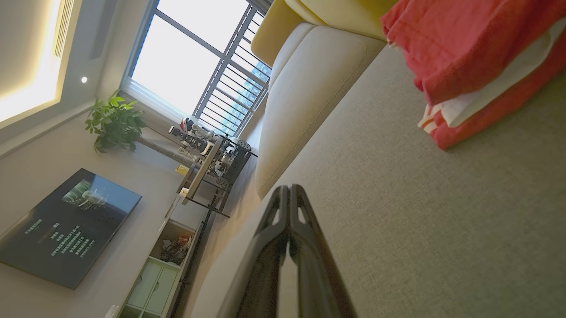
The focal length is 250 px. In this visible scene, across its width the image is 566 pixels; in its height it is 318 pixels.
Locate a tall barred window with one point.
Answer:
(190, 66)

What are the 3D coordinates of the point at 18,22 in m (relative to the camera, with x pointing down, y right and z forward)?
(-1.208, -2.325, 2.102)

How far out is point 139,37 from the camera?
3640mm

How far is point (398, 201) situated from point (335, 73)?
0.522m

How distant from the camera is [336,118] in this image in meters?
0.410

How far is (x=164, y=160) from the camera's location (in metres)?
3.719

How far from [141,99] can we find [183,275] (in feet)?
9.505

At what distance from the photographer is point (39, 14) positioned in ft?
7.449

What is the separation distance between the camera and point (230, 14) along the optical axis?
11.713ft

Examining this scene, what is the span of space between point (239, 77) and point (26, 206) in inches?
118.90

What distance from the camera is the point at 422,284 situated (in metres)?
0.156

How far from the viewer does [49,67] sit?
2673mm

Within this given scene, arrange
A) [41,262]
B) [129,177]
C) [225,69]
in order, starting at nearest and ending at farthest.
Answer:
1. [41,262]
2. [129,177]
3. [225,69]

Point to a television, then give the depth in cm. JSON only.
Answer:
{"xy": [66, 225], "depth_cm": 226.7}

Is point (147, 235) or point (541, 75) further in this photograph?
point (147, 235)

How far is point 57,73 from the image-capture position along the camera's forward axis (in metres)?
2.683

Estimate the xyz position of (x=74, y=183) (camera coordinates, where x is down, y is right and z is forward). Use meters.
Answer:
(0.266, -2.228, 2.600)

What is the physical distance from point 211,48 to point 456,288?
13.882 ft

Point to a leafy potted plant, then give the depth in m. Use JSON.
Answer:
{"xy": [115, 126], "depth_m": 3.270}
